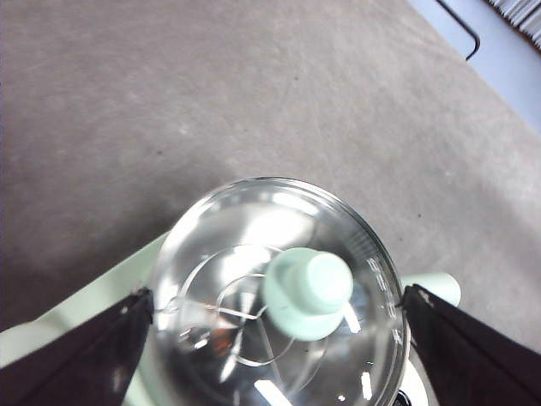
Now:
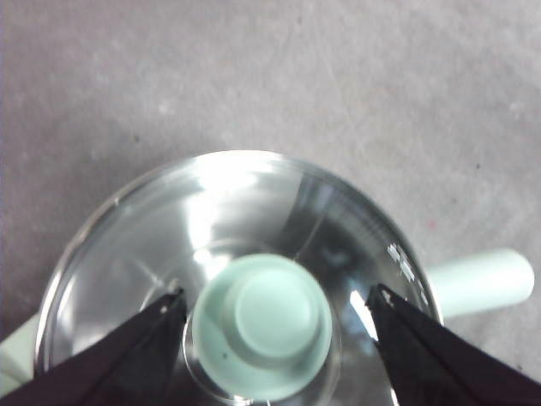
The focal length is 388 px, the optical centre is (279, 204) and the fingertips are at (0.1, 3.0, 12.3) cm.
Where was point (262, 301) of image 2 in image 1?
[322, 270]
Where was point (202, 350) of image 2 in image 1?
[269, 303]
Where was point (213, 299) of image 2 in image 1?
[278, 271]
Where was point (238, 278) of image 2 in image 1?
[301, 257]
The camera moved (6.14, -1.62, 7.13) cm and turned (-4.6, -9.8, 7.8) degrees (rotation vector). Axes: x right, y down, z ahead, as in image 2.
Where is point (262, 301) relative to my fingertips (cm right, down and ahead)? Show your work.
Same point in image 1: (322, 270)
Lens distortion: small
Without the rotation = (322, 270) rotated by (4.6, 9.8, -7.8) degrees = (397, 229)
Shift in x = 397 - 262 = 135 px
Pixels from centre = 397 - 279 = 118 px
Depth = (focal length * move right - pixels from centre * move ahead) / shift = (388 * 6.14 - 118 * 7.13) / 135 = (2382.32 - 841.34) / 135 = 1540.98 / 135 = 11.4 cm
Right of the camera = (x - centre x) * depth / focal length = (262 - 279) * 11.4 / 388 = -0.5 cm
Down from the camera = (y - centre y) * depth / focal length = (301 - 204) * 11.4 / 388 = 2.9 cm
Offset = (right, down, depth) - fingertips = (-0.5, 2.9, 11.4) - (0.1, 3.0, 12.3) = (-0.6, -0.1, -0.9) cm
Would the fingertips close on that exact spot? yes
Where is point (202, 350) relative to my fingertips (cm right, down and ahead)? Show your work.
Same point in image 1: (269, 303)
Lens distortion: small
Without the rotation = (269, 303) rotated by (4.6, 9.8, -7.8) degrees = (347, 267)
Shift in x = 347 - 202 = 145 px
Pixels from centre = 347 - 279 = 68 px
Depth = (focal length * move right - pixels from centre * move ahead) / shift = (388 * 6.14 - 68 * 7.13) / 145 = (2382.32 - 484.84) / 145 = 1897.48 / 145 = 13.1 cm
Right of the camera = (x - centre x) * depth / focal length = (202 - 279) * 13.1 / 388 = -2.6 cm
Down from the camera = (y - centre y) * depth / focal length = (350 - 204) * 13.1 / 388 = 4.9 cm
Offset = (right, down, depth) - fingertips = (-2.6, 4.9, 13.1) - (0.1, 3.0, 12.3) = (-2.7, 1.9, 0.8) cm
Would the fingertips close on that exact spot? no
